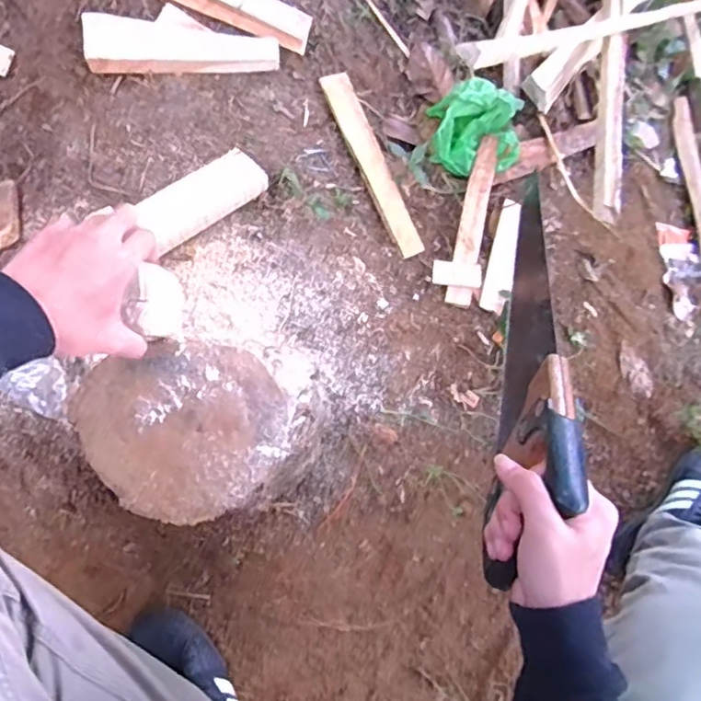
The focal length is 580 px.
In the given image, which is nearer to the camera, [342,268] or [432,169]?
[342,268]

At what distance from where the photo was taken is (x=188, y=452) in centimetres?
53.2

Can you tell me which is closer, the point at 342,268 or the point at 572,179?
the point at 342,268

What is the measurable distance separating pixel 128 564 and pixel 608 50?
1.10 m

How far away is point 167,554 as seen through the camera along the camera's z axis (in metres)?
0.66

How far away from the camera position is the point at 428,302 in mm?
863

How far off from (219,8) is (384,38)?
28.6 centimetres

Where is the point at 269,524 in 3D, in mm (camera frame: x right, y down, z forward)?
(-97, 207, 686)

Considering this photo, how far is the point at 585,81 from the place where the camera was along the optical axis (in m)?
1.09

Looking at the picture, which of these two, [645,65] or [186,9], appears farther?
[645,65]

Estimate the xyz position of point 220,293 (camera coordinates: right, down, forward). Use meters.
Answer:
(-0.162, -0.070, 0.718)

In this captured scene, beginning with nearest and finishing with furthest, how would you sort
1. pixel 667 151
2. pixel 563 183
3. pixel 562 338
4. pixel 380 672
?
pixel 380 672 → pixel 562 338 → pixel 563 183 → pixel 667 151

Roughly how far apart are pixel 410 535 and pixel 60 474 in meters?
0.43

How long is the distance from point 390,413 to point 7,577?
45.3 centimetres

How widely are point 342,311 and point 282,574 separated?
0.34 m

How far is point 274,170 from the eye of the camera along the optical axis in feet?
2.56

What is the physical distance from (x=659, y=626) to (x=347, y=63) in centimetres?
81.9

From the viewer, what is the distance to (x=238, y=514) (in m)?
0.67

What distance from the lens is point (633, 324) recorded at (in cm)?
97.2

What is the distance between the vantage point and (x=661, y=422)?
37.07 inches

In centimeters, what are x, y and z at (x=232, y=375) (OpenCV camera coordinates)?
(-11.2, 2.4, 54.7)

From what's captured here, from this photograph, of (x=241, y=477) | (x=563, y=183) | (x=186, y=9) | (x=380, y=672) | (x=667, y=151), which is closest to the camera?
(x=241, y=477)

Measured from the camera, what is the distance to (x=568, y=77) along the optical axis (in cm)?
103.8
